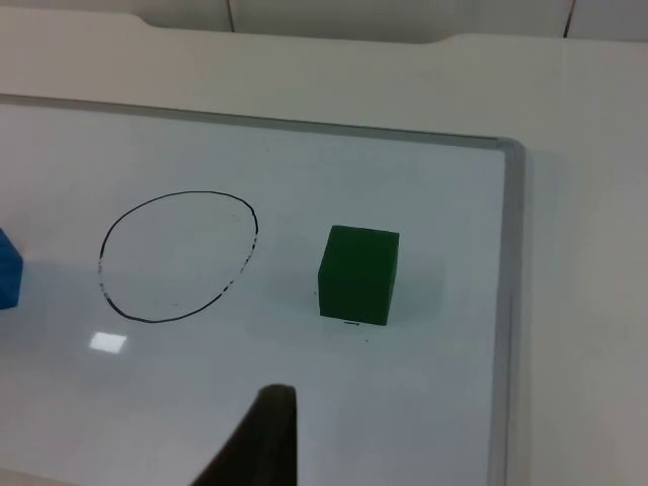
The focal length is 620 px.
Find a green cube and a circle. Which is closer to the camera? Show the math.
Green cube: pixel (358, 275), depth ≈ 40.8 cm
Circle: pixel (177, 257), depth ≈ 49.7 cm
Comparison: 40.8 < 49.7
Closer: green cube
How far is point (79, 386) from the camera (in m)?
0.42
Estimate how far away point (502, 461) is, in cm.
37.3
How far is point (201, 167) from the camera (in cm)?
57.0
